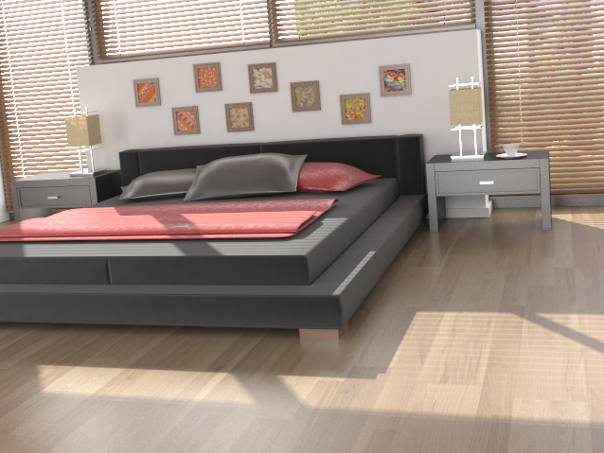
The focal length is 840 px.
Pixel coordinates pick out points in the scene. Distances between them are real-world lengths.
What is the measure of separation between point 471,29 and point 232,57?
5.32ft

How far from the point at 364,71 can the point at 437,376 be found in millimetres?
3039

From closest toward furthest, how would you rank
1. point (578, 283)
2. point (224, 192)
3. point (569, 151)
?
1. point (578, 283)
2. point (224, 192)
3. point (569, 151)

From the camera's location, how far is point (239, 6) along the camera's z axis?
600cm

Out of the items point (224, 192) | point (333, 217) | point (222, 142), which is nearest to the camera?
point (333, 217)

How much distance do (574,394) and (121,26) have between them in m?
4.67

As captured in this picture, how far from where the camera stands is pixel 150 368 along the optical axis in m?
3.17

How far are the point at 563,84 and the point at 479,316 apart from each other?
2.53m

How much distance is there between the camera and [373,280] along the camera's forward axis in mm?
3825

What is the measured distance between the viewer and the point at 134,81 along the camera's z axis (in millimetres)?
5981

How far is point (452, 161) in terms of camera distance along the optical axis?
200 inches

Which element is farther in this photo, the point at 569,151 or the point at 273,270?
the point at 569,151

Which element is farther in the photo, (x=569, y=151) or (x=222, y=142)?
(x=222, y=142)

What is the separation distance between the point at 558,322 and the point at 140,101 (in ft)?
12.0

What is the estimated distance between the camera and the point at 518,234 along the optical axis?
16.2 ft

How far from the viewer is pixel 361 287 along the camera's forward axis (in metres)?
3.58

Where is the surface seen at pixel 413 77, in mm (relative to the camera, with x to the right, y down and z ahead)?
(720, -970, 5429)

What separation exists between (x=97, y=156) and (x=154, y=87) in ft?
2.36

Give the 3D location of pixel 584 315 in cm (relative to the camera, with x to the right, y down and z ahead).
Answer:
(112, 35, 341)

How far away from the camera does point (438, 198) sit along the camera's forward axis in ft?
17.1

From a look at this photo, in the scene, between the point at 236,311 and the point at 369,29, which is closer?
the point at 236,311

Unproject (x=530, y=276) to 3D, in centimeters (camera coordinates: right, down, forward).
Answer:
(107, 23, 402)

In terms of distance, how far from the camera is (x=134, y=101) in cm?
603
